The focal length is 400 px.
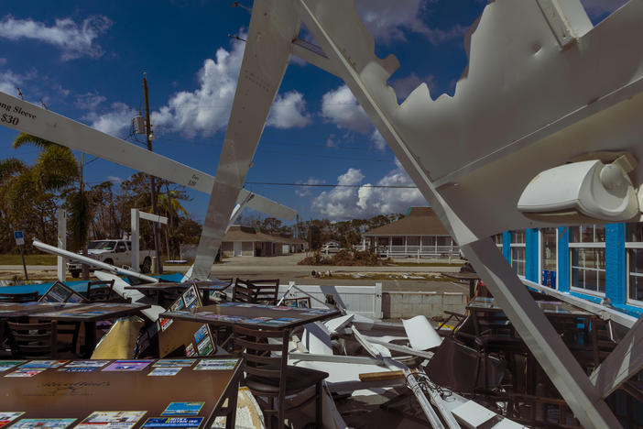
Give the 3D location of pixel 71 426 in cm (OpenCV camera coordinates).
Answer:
(-96, 81, 154)

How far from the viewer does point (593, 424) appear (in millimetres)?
2014

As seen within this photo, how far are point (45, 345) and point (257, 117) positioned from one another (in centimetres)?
330

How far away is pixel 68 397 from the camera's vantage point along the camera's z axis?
6.10 ft

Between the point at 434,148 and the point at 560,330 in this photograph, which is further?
the point at 560,330

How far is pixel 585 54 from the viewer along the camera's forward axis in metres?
1.50

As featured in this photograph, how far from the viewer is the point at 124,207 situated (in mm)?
36438

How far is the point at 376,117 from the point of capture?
2477 millimetres

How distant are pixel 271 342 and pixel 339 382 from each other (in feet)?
5.69

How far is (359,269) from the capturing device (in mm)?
24172

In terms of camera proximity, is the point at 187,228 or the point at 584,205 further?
the point at 187,228

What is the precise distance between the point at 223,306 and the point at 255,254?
42078mm

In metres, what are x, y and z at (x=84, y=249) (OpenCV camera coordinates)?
(-9.17, 1.37, 15.55)

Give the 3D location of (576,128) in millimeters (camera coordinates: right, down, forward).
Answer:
(1045, -351, 1645)

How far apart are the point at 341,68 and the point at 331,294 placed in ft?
21.5

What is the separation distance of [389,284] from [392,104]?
13153 millimetres

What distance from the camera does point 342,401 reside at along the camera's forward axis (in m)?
4.48

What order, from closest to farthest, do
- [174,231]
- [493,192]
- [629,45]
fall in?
[629,45] < [493,192] < [174,231]

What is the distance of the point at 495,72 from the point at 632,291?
179 inches

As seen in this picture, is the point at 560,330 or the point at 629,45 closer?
the point at 629,45

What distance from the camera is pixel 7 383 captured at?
2043 mm

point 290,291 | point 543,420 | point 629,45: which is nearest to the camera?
point 629,45

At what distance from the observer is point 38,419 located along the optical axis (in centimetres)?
160
